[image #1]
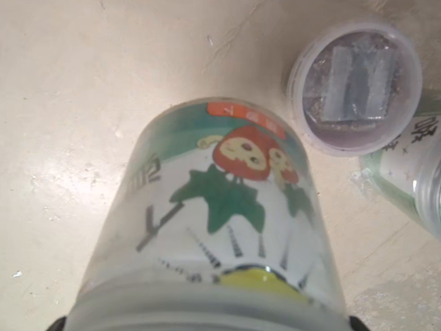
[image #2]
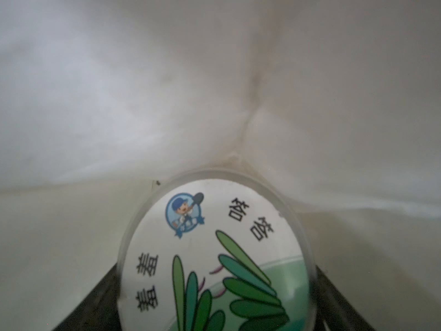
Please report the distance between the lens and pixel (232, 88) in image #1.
around 9.1 inches

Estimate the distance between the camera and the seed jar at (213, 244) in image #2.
around 3.0 inches

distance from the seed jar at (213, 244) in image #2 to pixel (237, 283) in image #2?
around 0.6 inches

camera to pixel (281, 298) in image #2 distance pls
around 2.8 inches

